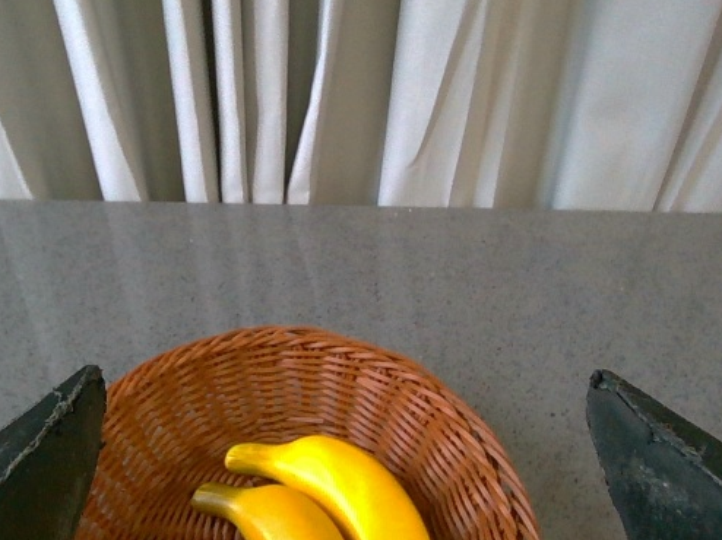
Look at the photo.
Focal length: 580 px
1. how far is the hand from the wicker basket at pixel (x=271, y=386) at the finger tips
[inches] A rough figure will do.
11 in.
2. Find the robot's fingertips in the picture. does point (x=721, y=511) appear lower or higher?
Lower.
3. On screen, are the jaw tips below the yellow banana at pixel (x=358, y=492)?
No.
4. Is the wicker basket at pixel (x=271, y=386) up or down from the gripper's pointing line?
Down.
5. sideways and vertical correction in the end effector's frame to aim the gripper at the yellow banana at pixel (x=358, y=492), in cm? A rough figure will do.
2 cm to the right, 17 cm down.
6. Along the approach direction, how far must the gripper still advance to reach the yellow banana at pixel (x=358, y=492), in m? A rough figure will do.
0.11 m.
